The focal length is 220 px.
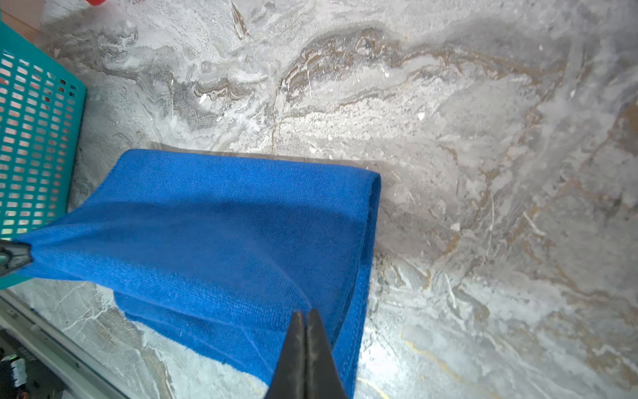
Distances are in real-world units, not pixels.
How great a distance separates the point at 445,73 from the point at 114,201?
33.6 centimetres

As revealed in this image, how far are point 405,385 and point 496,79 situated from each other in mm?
225

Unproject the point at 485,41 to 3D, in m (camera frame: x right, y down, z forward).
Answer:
(0.140, -0.112, 0.172)

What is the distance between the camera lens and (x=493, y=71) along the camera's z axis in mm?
168

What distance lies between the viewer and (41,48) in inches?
16.96

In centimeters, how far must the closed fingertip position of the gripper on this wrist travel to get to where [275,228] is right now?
10.2

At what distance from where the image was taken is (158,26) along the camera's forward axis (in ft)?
1.03

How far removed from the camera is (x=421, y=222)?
0.17m

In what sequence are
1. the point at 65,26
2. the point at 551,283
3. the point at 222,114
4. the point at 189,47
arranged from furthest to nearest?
1. the point at 65,26
2. the point at 189,47
3. the point at 222,114
4. the point at 551,283

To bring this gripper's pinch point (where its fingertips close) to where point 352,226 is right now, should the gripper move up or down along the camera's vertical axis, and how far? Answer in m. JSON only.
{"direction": "up", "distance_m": 0.028}

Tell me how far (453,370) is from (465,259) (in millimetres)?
73

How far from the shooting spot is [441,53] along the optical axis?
0.597ft

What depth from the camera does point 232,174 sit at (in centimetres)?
22.1

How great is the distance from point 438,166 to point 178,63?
0.33m

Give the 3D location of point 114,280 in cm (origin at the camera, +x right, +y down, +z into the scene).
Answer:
(-13.2, 5.5, 15.4)

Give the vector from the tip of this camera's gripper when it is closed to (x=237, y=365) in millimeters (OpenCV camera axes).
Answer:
(-62, 99, 116)

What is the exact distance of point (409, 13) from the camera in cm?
19.4

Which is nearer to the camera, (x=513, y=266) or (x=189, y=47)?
(x=513, y=266)

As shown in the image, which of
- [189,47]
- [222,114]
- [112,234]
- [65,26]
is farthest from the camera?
[65,26]

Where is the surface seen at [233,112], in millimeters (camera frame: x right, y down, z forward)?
(-80, -87, 250)

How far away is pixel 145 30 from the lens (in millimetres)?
322

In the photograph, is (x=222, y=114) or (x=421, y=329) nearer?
(x=421, y=329)

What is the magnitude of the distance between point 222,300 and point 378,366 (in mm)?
134

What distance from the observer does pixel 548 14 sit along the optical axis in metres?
0.16

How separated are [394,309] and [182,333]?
210 millimetres

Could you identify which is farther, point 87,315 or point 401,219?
point 87,315

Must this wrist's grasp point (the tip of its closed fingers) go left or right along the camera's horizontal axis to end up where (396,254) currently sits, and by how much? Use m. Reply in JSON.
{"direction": "right", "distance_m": 0.074}
